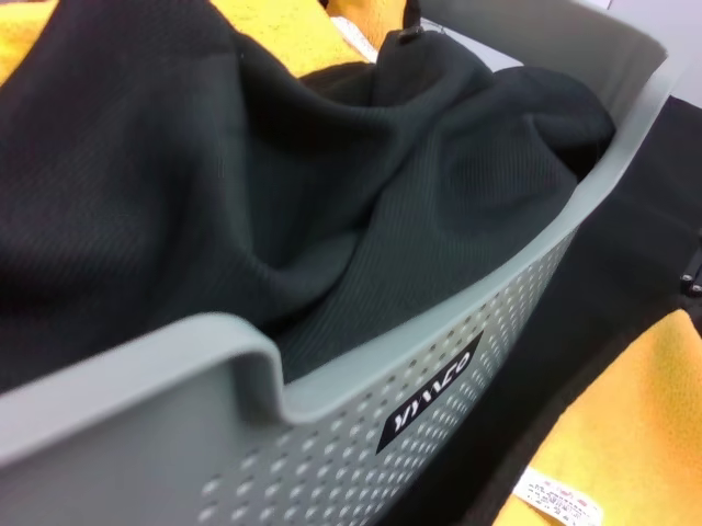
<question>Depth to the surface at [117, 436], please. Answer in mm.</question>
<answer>Looks like 94 mm.</answer>
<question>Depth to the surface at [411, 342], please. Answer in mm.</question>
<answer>Looks like 159 mm.</answer>
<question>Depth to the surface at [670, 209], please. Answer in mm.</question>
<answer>Looks like 485 mm.</answer>
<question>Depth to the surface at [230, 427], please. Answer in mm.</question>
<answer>Looks like 121 mm.</answer>
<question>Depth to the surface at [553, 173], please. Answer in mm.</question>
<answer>Looks like 200 mm.</answer>
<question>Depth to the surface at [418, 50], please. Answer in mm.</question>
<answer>Looks like 223 mm.</answer>
